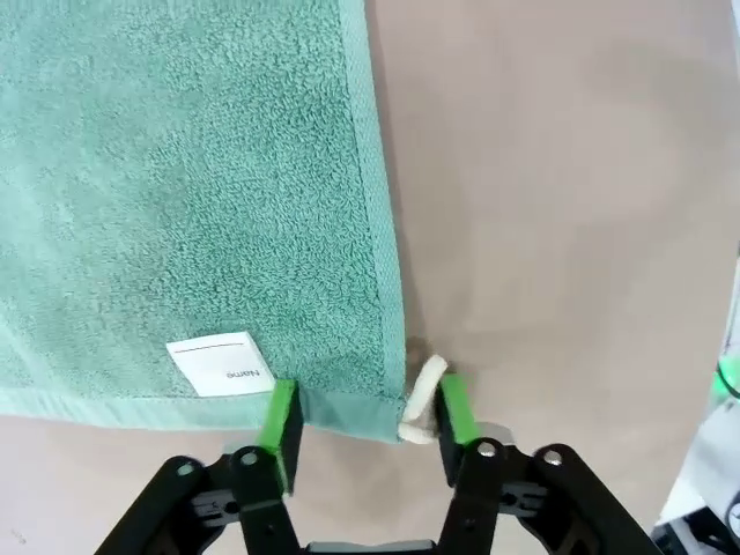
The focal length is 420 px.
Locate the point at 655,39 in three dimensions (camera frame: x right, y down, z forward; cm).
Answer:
(10.3, -8.8, 10.6)

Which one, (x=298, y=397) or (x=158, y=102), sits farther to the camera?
(x=298, y=397)

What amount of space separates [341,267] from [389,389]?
0.049 metres

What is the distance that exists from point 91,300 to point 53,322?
0.094ft

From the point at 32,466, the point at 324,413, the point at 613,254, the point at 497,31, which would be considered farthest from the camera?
the point at 32,466

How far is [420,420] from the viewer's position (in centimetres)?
14.6

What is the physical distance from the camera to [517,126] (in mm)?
120

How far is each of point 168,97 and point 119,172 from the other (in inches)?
1.26

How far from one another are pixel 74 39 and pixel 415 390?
0.603 feet

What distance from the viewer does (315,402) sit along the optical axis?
0.153 m

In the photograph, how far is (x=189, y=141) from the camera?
123mm

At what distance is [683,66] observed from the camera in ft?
0.356

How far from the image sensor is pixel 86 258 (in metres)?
0.136

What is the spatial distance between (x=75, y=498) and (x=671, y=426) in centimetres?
33.2

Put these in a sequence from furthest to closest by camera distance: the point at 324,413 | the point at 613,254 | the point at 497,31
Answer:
the point at 324,413, the point at 613,254, the point at 497,31

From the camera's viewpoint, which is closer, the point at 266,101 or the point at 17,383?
the point at 266,101

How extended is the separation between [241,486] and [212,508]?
1.4 centimetres

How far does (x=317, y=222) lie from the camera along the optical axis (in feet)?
0.429

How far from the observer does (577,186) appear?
126 mm

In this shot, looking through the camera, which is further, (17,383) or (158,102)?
(17,383)

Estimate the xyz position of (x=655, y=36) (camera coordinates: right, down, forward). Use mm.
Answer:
(103, -90, 106)

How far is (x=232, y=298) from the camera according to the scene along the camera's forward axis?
13.9 cm

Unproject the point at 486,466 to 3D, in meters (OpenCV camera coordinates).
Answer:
(0.029, 0.045, 0.094)
